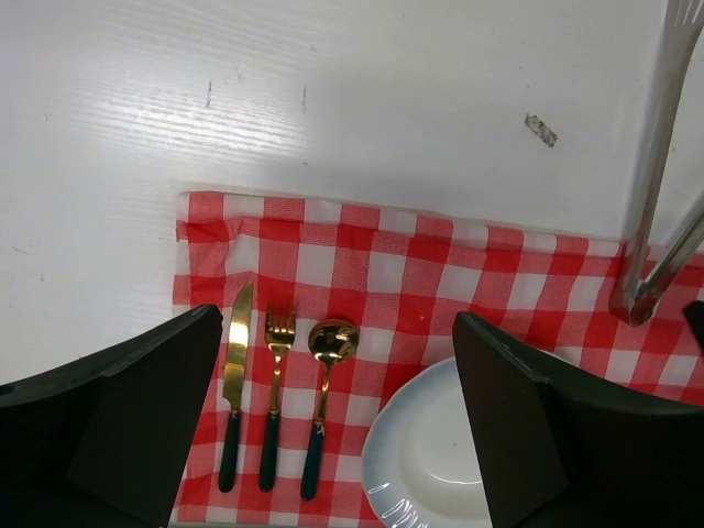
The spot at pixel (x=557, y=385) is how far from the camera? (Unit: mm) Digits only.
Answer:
83
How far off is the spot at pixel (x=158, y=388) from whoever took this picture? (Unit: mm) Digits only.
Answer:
99
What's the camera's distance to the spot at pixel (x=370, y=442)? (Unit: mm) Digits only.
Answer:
340
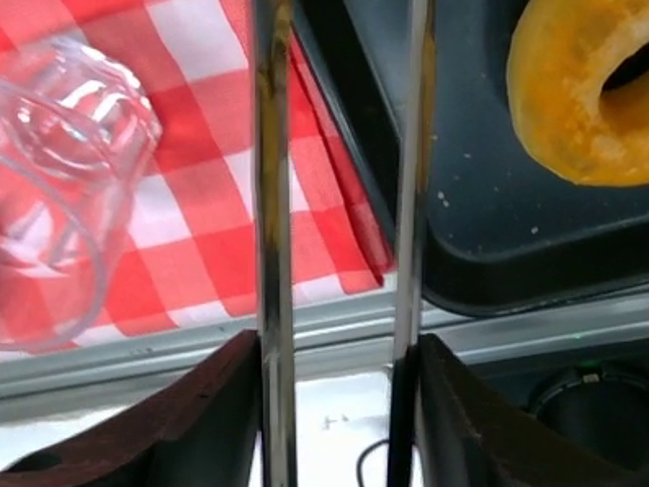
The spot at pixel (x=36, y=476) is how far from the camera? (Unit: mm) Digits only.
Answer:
67
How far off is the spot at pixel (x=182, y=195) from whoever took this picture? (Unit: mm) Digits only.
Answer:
278
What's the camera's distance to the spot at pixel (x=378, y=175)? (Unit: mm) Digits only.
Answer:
254
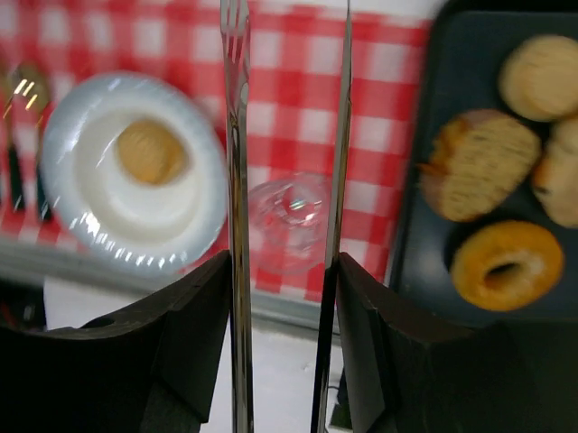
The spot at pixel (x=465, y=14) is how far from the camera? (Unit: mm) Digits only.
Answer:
303
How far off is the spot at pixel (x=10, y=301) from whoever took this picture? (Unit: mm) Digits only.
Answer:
485
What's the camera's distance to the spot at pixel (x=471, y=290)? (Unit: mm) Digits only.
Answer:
341
